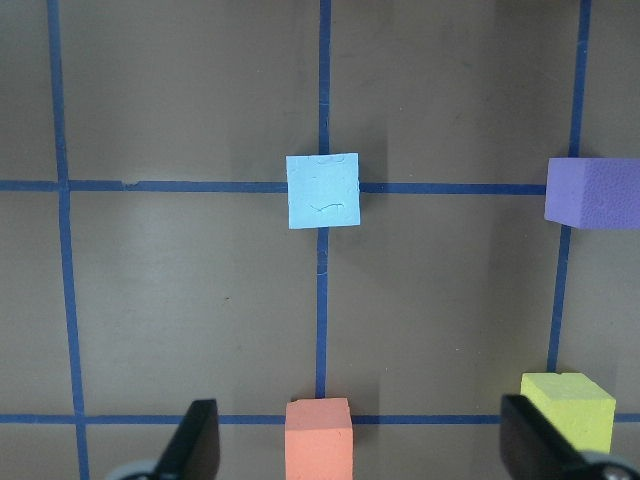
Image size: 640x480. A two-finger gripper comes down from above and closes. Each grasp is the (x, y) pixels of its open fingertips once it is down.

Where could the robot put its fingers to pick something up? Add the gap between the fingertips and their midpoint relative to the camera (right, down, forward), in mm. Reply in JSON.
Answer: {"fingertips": [[277, 192], [367, 186]], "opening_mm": 80, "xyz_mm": [1, -45, 414]}

